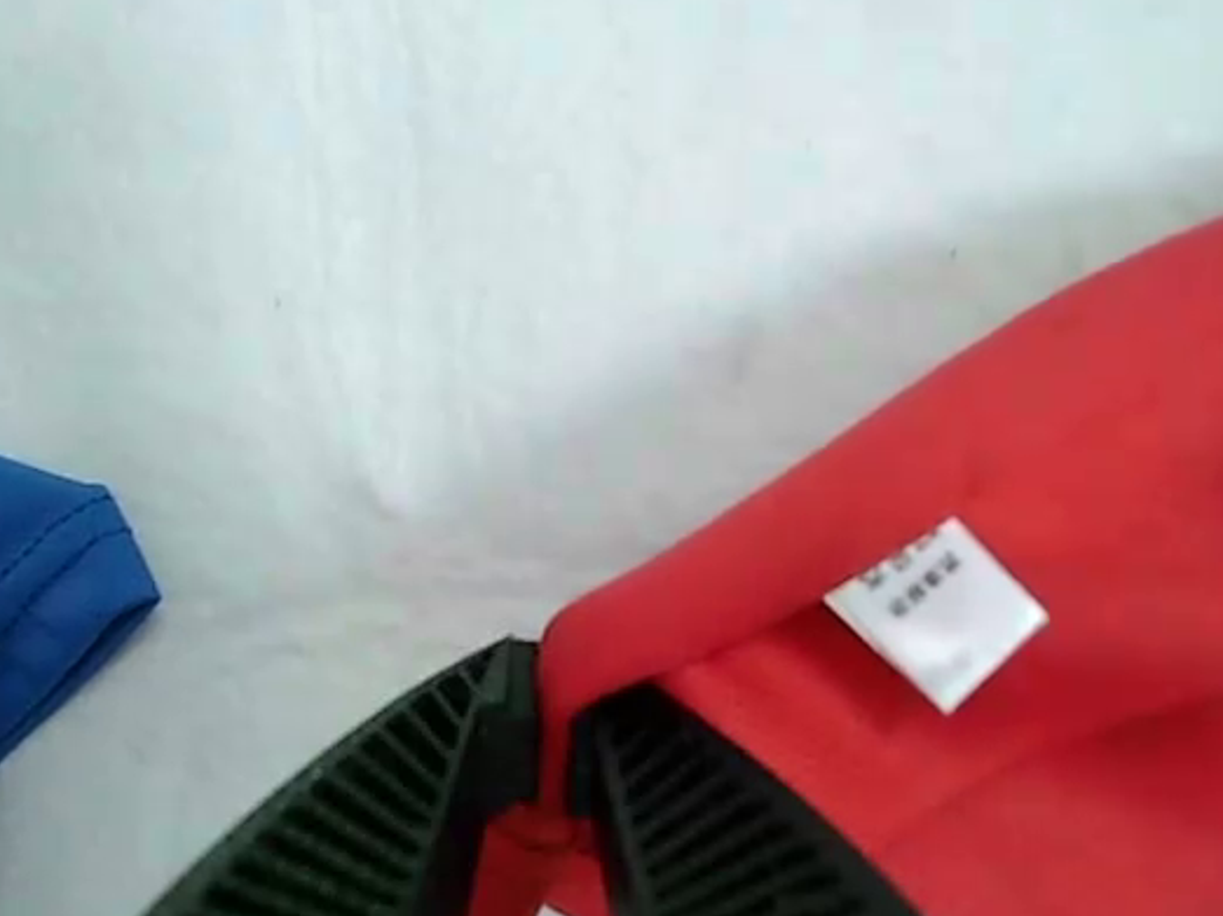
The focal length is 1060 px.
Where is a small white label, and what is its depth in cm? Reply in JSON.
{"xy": [933, 612], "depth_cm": 12.8}
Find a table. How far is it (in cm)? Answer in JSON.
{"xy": [556, 244], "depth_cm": 15.0}
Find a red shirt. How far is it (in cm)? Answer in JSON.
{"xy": [1116, 783], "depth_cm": 13.3}
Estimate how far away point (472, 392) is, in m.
0.152
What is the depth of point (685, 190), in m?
0.147
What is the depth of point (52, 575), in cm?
15.4
